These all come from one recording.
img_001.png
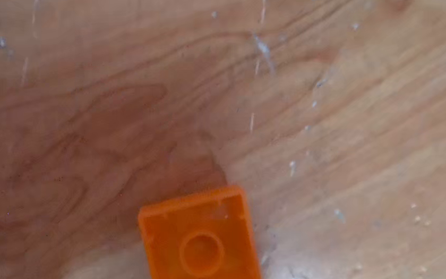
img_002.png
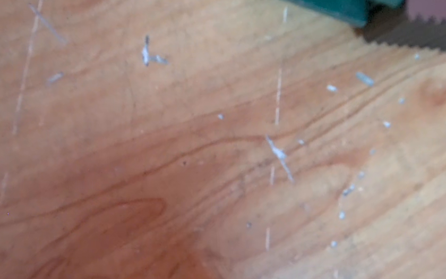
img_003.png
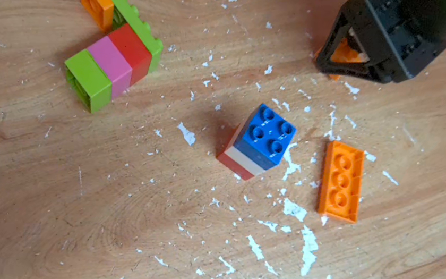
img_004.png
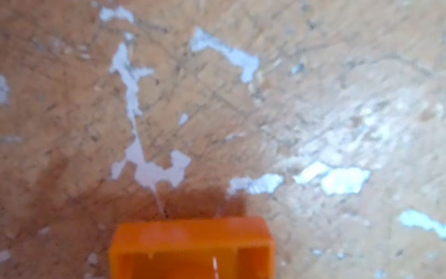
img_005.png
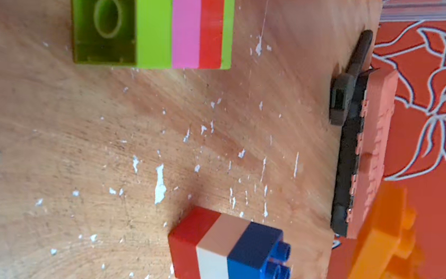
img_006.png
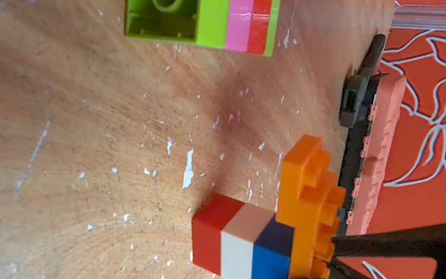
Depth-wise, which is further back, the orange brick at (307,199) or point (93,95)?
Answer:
the orange brick at (307,199)
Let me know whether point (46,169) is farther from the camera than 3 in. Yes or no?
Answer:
yes
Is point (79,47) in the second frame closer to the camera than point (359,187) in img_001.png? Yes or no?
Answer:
yes
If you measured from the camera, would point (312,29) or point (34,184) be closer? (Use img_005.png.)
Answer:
point (34,184)
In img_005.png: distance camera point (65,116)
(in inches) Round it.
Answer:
5 in
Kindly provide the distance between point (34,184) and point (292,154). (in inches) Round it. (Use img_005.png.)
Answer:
12 in
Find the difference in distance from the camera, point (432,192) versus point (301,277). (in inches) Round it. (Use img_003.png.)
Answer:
3 in
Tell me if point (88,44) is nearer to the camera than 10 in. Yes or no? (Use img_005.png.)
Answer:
yes
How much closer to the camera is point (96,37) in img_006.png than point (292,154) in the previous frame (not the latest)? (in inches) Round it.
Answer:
11 in
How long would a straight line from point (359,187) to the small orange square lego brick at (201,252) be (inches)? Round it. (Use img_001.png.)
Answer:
2 in
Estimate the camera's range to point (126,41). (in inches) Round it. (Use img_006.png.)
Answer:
5 in
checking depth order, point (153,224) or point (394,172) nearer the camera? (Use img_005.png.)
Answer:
point (153,224)
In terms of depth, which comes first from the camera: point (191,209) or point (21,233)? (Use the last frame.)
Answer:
point (21,233)
